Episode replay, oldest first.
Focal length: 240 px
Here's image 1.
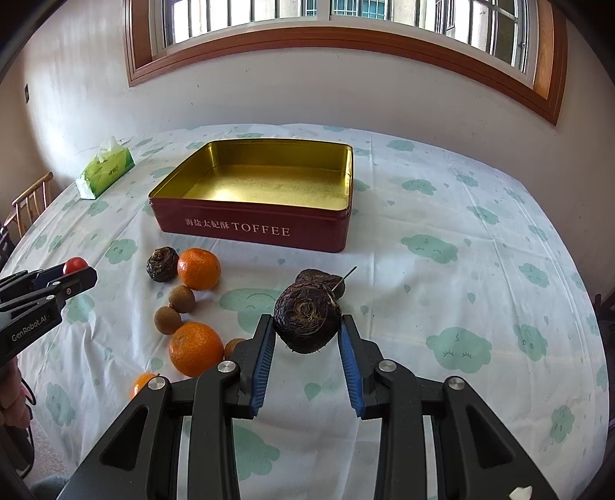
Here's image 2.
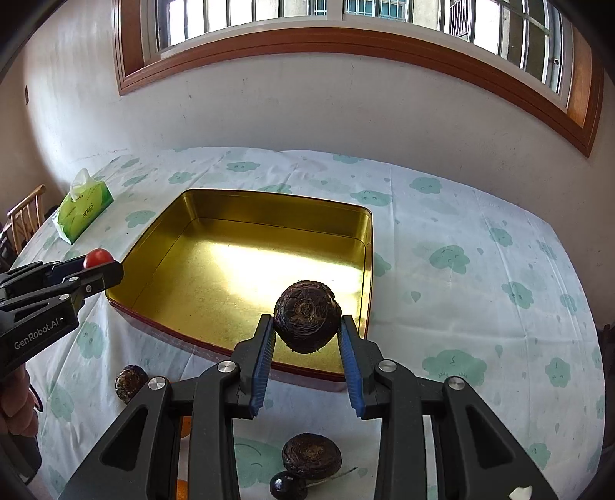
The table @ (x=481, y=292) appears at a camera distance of 22.5 cm.
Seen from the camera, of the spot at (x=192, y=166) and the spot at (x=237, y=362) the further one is the spot at (x=192, y=166).
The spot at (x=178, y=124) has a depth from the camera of 58.2 cm.
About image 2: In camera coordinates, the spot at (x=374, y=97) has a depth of 42.1 cm.
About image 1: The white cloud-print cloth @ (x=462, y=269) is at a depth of 22.5 cm.
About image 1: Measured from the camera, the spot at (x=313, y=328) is 10.9 cm away.
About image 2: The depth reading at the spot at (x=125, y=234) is 29.0 cm.
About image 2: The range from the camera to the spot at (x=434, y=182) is 37.9 cm.
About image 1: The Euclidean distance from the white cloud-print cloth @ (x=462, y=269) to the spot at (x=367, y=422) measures 19.1 cm.
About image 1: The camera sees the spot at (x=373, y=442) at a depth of 12.3 cm.
